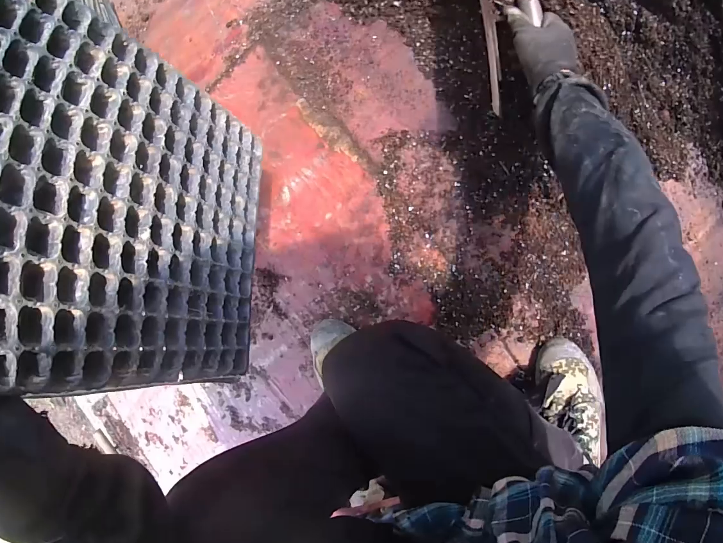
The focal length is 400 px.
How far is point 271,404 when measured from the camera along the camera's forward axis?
0.650m

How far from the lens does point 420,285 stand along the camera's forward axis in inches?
21.84

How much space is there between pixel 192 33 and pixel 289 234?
433mm

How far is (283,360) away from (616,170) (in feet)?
1.794

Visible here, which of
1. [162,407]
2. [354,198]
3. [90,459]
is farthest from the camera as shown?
[162,407]

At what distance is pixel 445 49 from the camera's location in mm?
468

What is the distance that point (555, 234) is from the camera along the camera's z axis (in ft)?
1.585

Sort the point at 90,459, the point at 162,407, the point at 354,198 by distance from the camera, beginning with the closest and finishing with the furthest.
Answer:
the point at 90,459
the point at 354,198
the point at 162,407

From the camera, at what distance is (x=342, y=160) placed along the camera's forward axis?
0.551m

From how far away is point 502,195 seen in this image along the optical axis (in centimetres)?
49.3

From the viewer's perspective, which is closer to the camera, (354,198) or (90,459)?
(90,459)

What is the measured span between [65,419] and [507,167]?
1243mm

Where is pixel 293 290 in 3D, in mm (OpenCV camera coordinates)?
(-105, 29, 603)

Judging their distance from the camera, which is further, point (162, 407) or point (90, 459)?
point (162, 407)

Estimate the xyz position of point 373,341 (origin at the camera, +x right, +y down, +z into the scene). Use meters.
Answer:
(0.012, 0.066, 0.369)

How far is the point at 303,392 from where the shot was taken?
0.628m

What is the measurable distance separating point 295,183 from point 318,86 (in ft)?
0.497

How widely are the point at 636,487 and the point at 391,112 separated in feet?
1.676

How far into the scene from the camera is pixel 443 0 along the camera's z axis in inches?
17.11

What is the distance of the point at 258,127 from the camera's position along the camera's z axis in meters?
0.583

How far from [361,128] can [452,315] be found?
292mm

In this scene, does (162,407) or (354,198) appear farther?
(162,407)

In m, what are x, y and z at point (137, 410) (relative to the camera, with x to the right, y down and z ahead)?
(-0.503, 0.303, 0.745)
